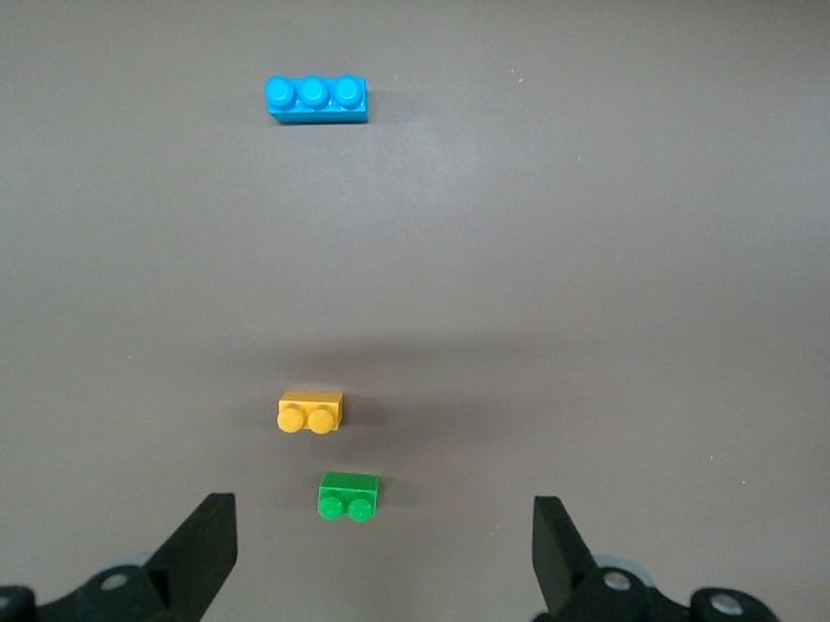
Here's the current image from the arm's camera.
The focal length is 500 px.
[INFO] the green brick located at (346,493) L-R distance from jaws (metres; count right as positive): -0.068
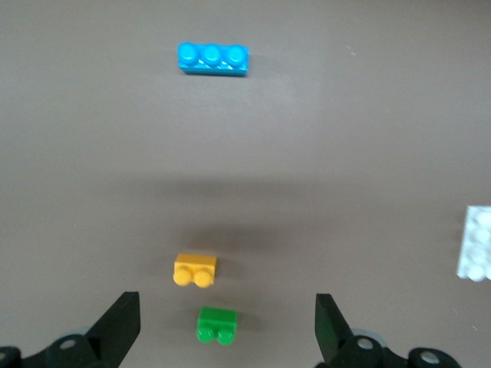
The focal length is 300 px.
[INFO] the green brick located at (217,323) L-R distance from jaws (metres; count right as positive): -0.040
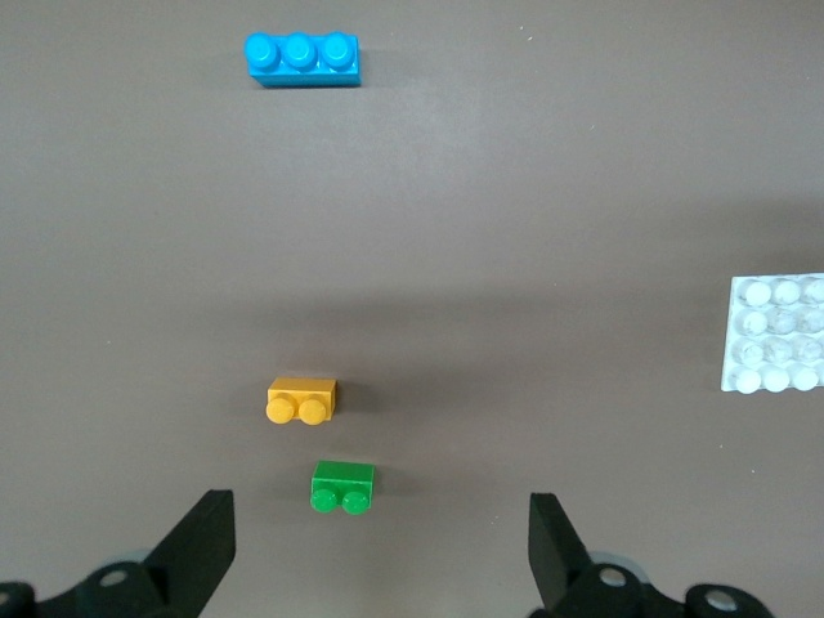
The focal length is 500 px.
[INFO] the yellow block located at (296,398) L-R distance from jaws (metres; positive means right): -0.108
